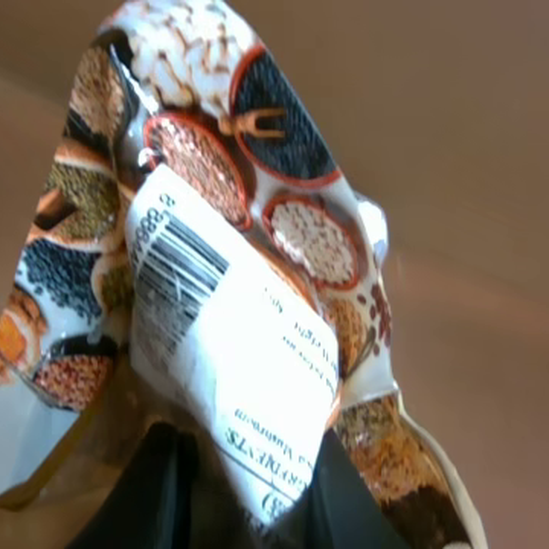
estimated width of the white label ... 3 cm
